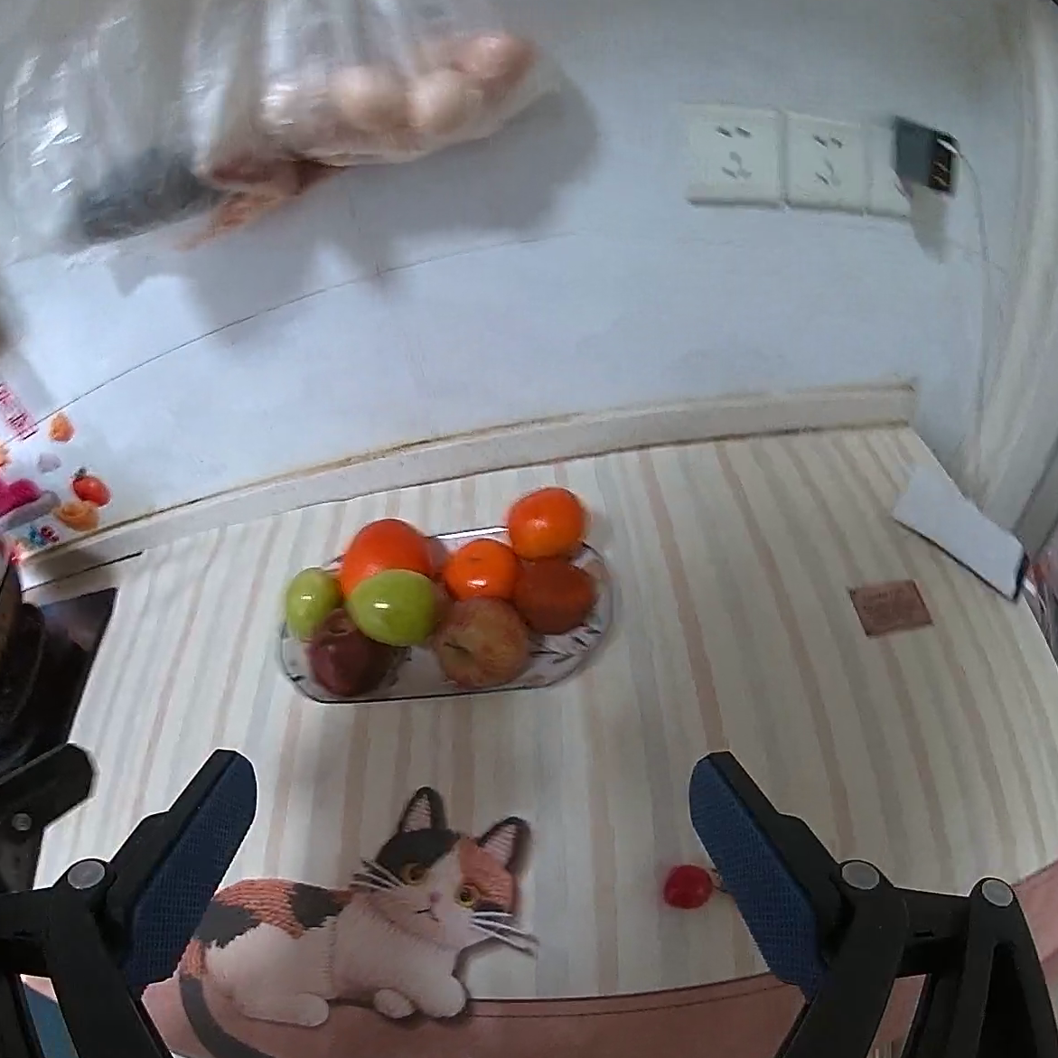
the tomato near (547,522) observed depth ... 406 mm
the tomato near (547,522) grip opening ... 61 mm
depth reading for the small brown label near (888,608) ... 367 mm
